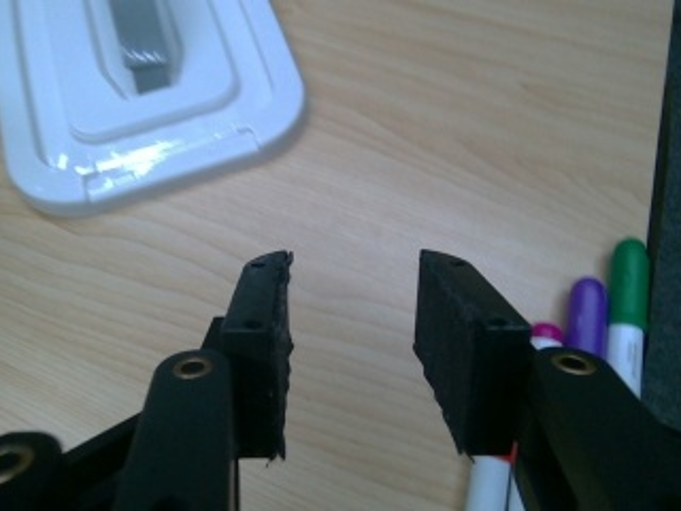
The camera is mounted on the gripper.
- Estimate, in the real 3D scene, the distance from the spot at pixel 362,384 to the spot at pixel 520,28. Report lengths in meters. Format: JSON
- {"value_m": 0.248}
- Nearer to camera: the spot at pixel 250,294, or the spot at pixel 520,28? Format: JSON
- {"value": "spot at pixel 250,294"}
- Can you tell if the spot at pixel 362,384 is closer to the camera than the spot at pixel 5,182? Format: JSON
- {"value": true}
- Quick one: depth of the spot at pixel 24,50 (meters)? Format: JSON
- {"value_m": 0.269}
